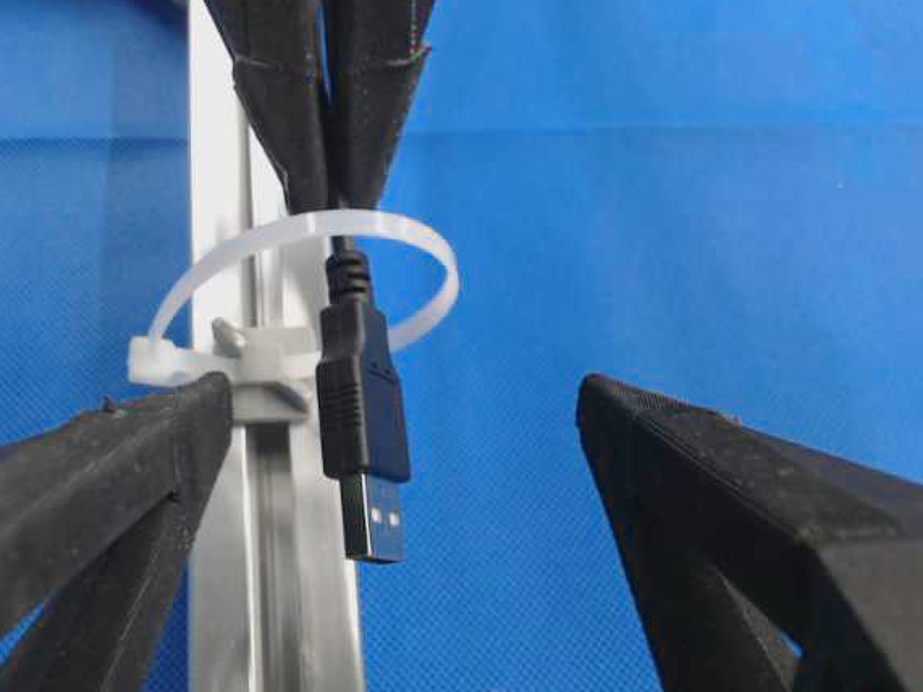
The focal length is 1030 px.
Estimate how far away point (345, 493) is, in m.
0.15
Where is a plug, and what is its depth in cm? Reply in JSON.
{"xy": [364, 442], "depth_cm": 14.6}
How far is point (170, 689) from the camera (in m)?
0.20
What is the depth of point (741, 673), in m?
0.11
